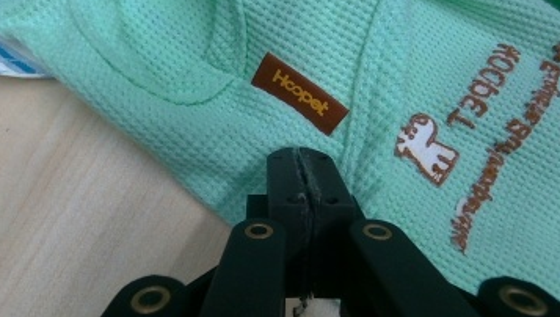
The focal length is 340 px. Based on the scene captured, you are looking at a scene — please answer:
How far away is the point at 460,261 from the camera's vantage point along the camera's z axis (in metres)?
0.10

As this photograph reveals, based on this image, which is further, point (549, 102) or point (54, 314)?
point (549, 102)

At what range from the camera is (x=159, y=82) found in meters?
0.11

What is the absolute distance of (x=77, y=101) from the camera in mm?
116

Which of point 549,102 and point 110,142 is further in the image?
point 549,102

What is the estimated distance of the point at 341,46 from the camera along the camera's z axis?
0.371 feet

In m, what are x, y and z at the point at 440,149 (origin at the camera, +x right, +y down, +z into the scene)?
(0.057, -0.003, 0.123)

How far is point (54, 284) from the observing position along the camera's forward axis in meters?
0.10

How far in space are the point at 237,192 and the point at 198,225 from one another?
0.03m

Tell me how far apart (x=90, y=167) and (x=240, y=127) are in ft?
0.18

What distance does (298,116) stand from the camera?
0.10 meters

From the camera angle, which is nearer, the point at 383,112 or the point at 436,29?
the point at 383,112

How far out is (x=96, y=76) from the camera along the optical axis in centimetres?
11.1

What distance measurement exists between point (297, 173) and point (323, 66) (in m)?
0.04

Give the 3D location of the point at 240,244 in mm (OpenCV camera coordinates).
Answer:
(-8, 17, 66)

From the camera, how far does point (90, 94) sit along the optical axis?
10.9 centimetres

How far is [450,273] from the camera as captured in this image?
0.10m

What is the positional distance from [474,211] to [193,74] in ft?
0.36

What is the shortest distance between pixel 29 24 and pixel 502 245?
170mm

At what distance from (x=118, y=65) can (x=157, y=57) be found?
0.01 metres

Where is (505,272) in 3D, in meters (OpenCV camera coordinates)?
(0.065, 0.033, 0.101)
